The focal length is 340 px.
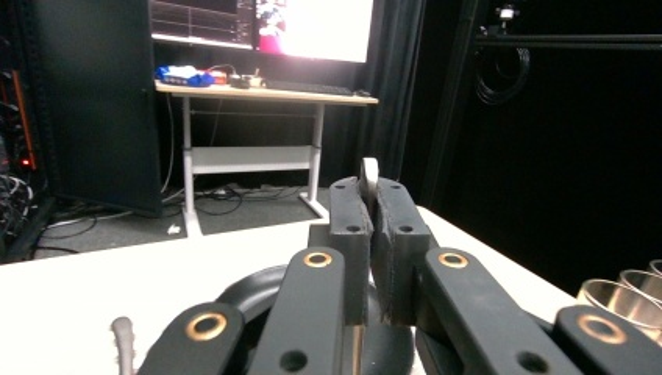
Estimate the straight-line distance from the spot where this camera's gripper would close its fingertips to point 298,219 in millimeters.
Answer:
1877

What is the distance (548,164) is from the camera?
3.920 ft

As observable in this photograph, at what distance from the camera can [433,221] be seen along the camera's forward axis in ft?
2.206

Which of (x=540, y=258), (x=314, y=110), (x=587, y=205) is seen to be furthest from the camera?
(x=314, y=110)

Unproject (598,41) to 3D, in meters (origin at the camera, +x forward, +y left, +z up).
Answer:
(1.002, -0.794, 0.438)

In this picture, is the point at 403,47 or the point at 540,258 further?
the point at 403,47

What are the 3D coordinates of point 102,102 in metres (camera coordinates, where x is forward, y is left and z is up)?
(1.428, 0.976, 0.366)

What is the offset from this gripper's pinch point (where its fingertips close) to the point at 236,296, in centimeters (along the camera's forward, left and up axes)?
(26.6, 11.7, -11.3)

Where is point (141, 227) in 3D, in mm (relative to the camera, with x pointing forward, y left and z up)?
(1689, 956, -194)

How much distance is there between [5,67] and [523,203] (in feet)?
6.997

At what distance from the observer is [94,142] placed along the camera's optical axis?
4.957ft

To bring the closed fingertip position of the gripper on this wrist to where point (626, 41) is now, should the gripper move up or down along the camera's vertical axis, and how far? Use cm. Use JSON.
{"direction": "up", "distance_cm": 41.9}

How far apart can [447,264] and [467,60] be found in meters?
1.510

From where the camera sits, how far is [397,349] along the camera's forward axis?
340mm

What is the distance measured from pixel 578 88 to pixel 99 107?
6.029 feet

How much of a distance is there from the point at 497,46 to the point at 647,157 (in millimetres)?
639

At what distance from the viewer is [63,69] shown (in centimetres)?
141.9

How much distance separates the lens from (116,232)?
5.332 ft

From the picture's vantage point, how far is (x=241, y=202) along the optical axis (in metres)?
2.084

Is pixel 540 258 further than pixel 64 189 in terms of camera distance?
No

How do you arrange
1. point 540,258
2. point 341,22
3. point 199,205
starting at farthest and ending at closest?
point 199,205 → point 341,22 → point 540,258

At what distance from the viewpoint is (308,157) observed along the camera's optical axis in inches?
82.08

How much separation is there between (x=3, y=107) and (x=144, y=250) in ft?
4.951

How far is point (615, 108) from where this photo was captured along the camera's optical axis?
3.305ft

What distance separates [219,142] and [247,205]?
0.402 metres

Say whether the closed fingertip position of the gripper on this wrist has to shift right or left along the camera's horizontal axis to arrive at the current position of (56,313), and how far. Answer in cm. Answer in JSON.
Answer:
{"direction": "left", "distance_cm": 30.0}
